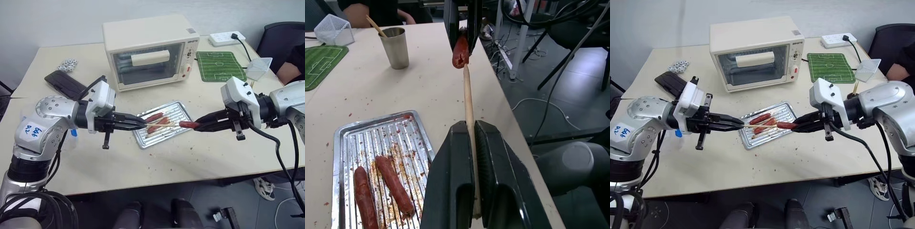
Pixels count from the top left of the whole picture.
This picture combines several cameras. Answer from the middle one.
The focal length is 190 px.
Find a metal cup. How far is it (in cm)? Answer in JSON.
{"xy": [395, 47], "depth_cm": 44.7}
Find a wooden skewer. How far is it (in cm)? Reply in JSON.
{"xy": [468, 105], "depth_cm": 10.7}
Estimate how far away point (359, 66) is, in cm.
50.5
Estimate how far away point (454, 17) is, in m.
0.165
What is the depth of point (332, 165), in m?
0.284
